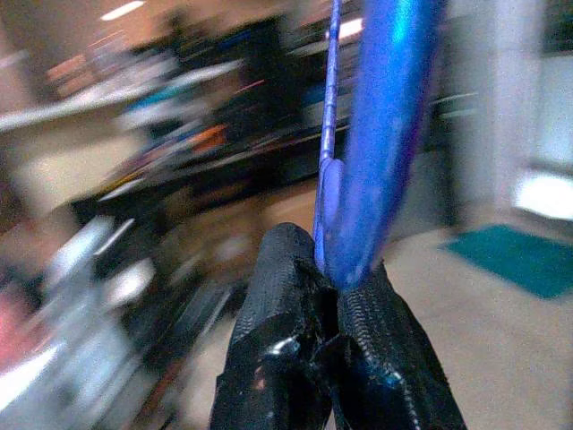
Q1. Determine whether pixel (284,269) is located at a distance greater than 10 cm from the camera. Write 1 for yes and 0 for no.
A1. 0

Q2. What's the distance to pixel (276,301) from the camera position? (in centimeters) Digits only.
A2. 6.6

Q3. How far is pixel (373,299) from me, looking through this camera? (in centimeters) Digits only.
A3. 6.6

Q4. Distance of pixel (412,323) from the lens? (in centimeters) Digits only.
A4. 6.8

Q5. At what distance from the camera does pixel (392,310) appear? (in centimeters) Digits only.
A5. 6.5

